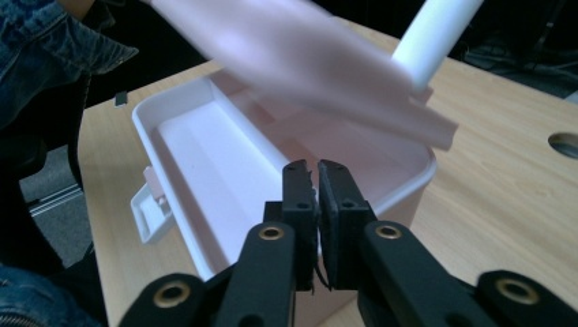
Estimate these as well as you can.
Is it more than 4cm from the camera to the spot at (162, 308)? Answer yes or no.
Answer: yes
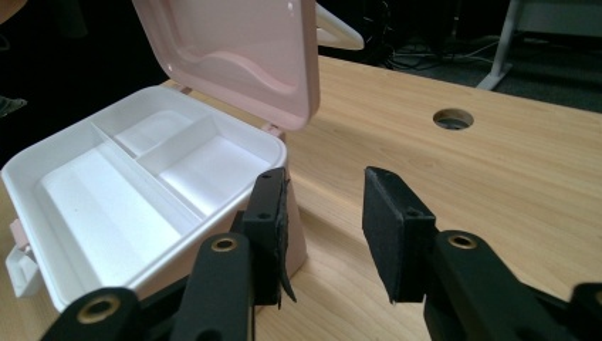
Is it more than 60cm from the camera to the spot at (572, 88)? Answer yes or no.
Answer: yes
